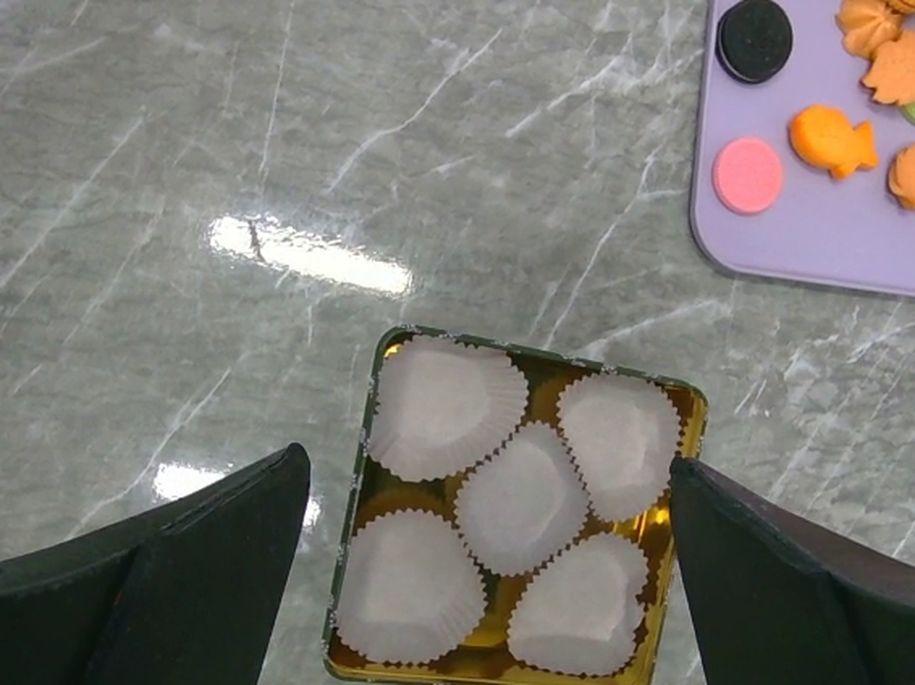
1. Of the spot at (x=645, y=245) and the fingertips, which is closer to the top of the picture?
The spot at (x=645, y=245).
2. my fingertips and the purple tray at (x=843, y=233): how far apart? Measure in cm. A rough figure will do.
Approx. 35 centimetres.
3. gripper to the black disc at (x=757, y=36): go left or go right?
Right.
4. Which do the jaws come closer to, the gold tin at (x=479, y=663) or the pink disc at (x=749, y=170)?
The gold tin.
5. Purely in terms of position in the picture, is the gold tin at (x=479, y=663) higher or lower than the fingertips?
Lower.
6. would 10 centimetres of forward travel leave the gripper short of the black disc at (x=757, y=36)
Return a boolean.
True
